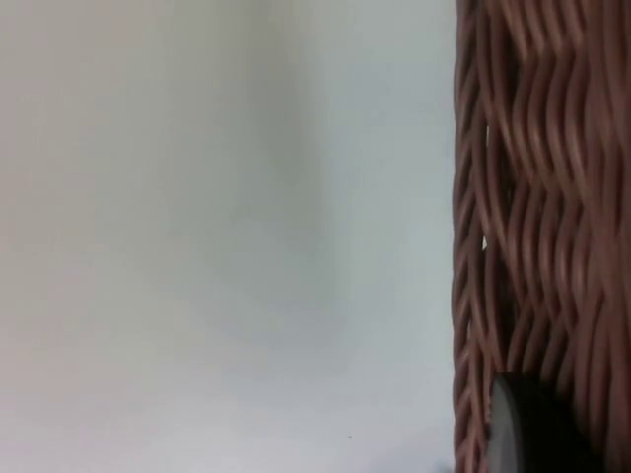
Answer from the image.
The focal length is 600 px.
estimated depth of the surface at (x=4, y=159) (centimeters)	31.0
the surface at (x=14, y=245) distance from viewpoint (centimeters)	31.1
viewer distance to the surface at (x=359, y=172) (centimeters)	40.3
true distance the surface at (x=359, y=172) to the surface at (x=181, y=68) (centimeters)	13.0
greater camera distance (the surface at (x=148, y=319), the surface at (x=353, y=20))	surface at (x=353, y=20)
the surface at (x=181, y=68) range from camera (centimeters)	35.1
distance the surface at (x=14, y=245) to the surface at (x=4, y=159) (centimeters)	4.4
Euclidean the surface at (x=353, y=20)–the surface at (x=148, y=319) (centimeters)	23.4
